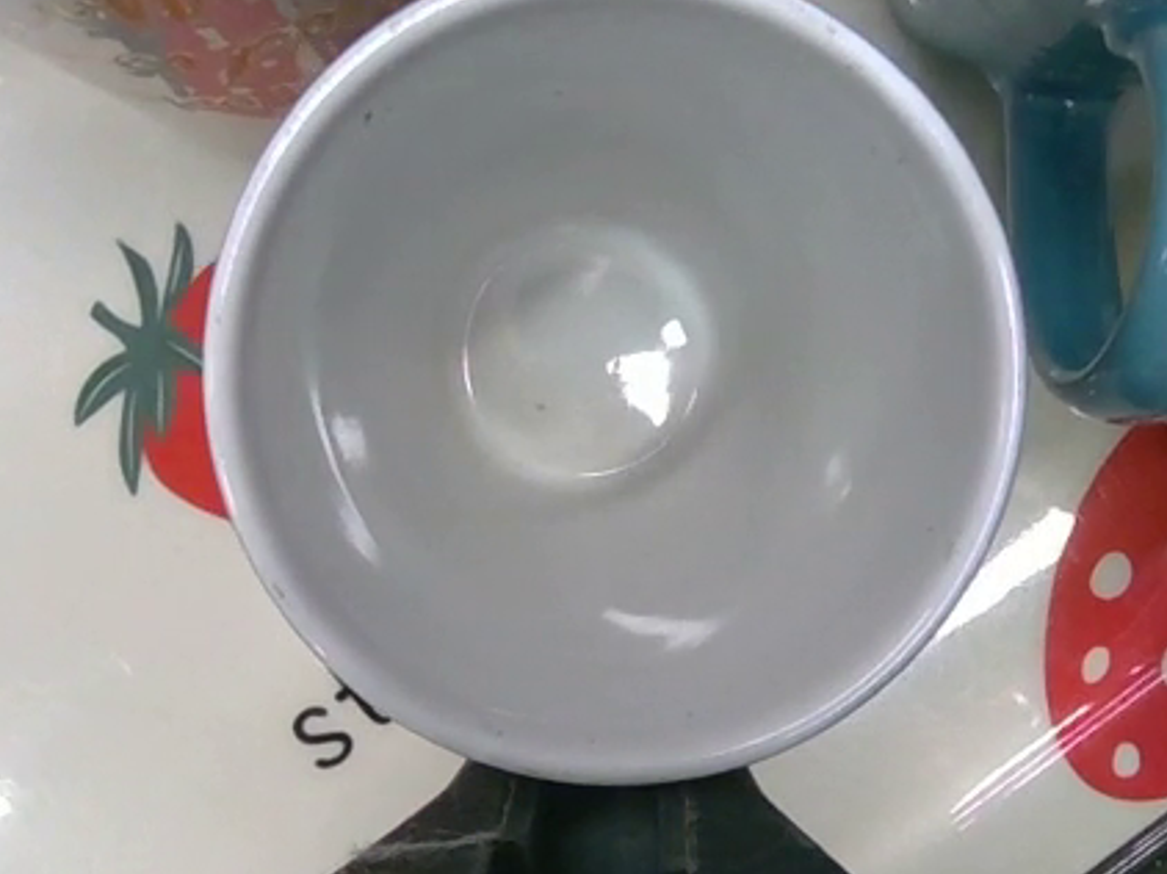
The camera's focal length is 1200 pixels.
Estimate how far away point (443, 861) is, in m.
0.092
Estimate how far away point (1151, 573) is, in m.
0.208
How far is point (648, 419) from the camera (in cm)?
13.1
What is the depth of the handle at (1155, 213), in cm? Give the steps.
True span ~ 3.8 cm
Edges: (1149, 419), (1161, 21)
Span in the image = sqrt((1161 - 1149)**2 + (419 - 21)**2) = 398 px
Distance = focal length * true span / span in the image = 1200 * 3.8 / 398 = 11.5 cm
